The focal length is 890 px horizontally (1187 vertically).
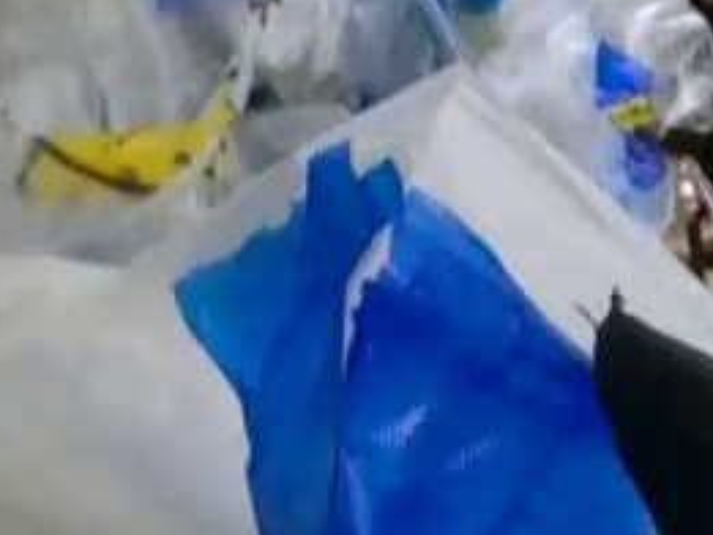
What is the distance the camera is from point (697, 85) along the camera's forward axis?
1.040 meters

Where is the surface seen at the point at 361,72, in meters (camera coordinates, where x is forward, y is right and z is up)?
(0.808, 0.002, 0.129)

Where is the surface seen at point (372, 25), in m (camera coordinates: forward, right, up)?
(0.818, 0.012, 0.161)

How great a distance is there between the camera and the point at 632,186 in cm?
84.2

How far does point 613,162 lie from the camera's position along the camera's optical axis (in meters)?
0.814

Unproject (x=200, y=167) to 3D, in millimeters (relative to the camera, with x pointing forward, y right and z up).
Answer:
(502, -89, 43)

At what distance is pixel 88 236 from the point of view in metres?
0.466

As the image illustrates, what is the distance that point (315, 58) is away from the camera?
728 mm

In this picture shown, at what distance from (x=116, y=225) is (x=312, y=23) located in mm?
139

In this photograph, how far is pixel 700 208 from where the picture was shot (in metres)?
1.691

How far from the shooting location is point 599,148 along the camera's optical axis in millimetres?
806

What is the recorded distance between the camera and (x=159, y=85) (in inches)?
23.77

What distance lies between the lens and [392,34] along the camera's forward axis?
32.45 inches
